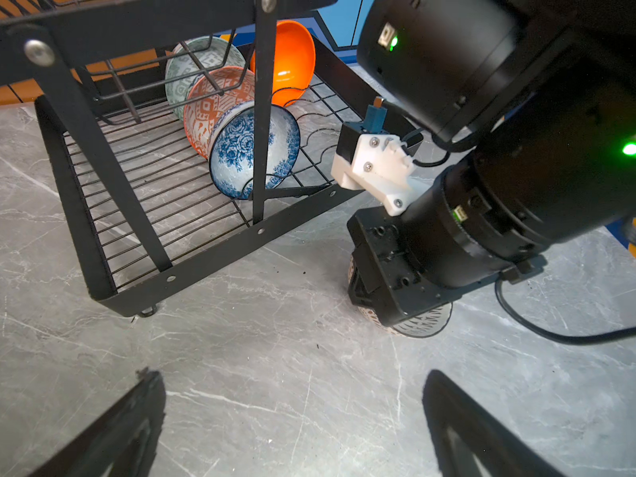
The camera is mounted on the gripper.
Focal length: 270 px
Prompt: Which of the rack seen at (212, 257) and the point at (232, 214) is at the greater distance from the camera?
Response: My answer is the point at (232, 214).

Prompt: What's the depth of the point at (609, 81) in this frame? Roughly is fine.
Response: The camera is 9 cm from the point at (609, 81).

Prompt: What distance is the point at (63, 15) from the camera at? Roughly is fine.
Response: I'd say 8 cm.

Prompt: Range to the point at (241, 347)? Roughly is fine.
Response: Roughly 28 cm.

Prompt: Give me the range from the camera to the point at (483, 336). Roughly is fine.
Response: Estimated at 33 cm.

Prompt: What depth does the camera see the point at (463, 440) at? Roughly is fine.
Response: The point at (463, 440) sits about 8 cm away.

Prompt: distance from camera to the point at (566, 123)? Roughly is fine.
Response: That's 10 cm.

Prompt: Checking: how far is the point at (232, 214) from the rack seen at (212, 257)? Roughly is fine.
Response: About 9 cm apart.

